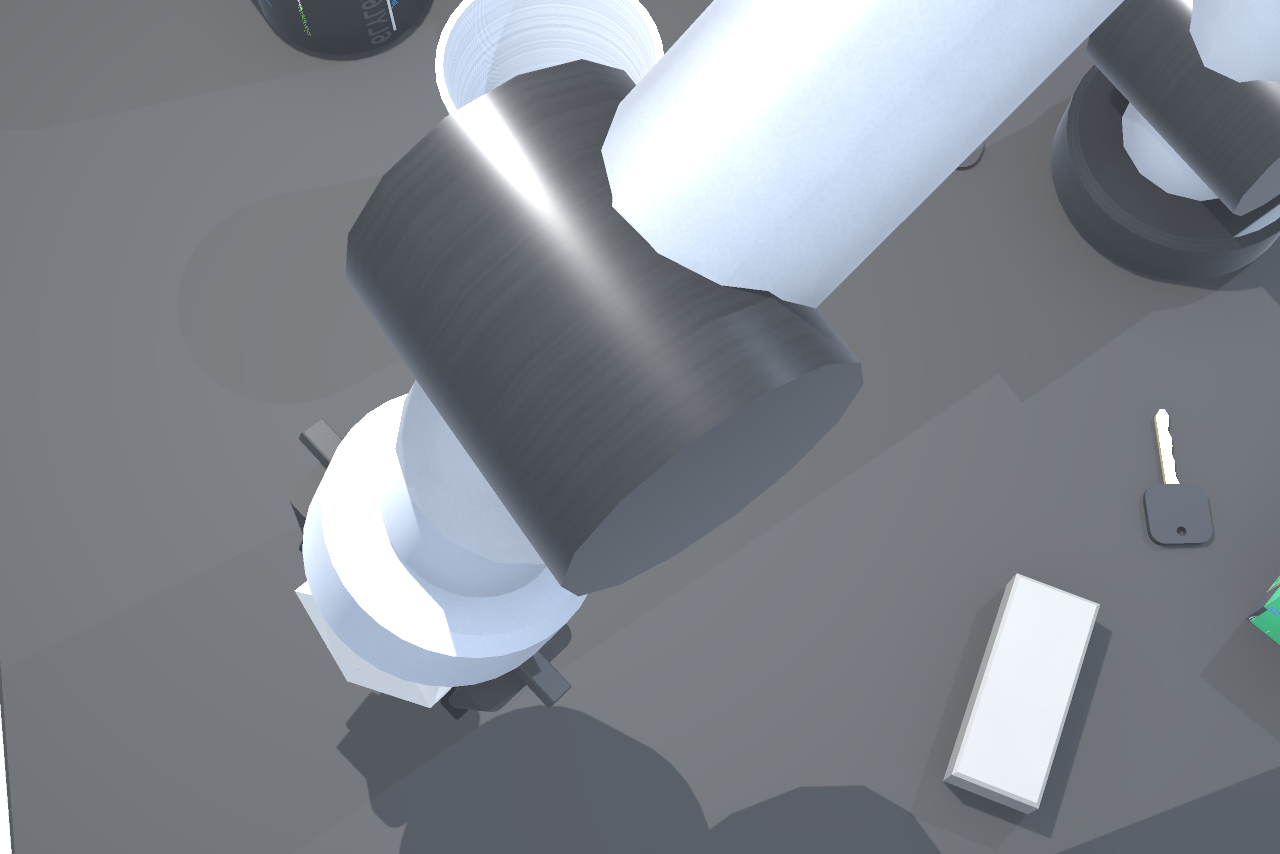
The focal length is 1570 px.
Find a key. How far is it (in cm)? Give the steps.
Position in the image: (1174, 500)
Edge pixels: (1162, 409), (1182, 545)
Apparent span = √((1182 - 1162)² + (545 - 409)²) = 137 px
Actual span ≈ 5.9 cm
Distance = focal length · actual span / apparent span = 1570 · 5.9 / 137 = 67.6 cm
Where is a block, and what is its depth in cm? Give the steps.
Position in the image: (1022, 694)
Edge pixels: (989, 798), (1057, 588)
Apparent span = √((1057 - 989)² + (798 - 588)²) = 221 px
Actual span ≈ 8.7 cm
Distance = focal length · actual span / apparent span = 1570 · 8.7 / 221 = 61.8 cm
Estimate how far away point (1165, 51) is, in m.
0.601
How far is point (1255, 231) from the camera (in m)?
0.660
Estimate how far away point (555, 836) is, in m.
0.606
